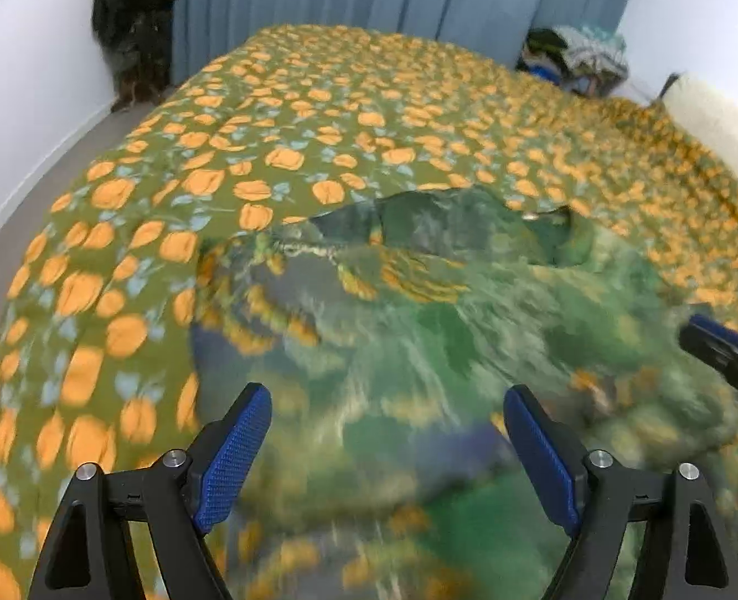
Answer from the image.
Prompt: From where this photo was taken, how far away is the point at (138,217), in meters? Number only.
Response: 0.293

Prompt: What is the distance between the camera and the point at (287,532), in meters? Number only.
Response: 0.148

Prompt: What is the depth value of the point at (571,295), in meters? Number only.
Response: 0.284

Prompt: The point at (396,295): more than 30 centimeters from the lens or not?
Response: no

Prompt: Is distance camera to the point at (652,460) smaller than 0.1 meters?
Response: no

